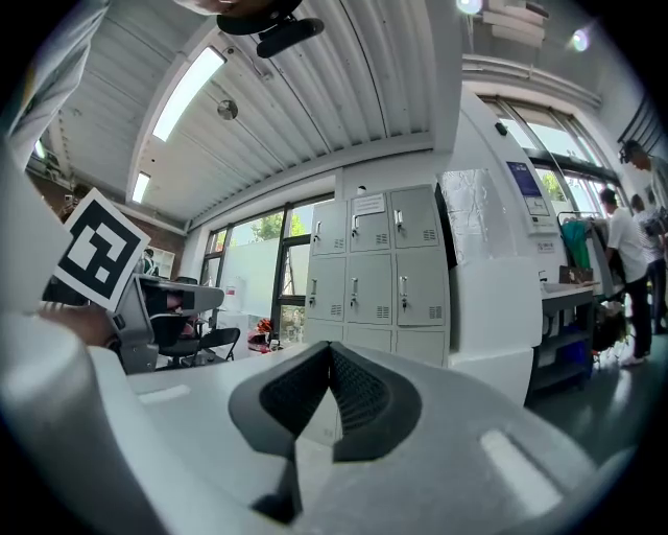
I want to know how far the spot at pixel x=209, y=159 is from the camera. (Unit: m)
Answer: ~1.67 metres
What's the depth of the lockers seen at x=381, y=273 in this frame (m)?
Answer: ~0.91 metres
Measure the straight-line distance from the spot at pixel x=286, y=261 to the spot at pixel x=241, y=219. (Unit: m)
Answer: ~1.63 metres
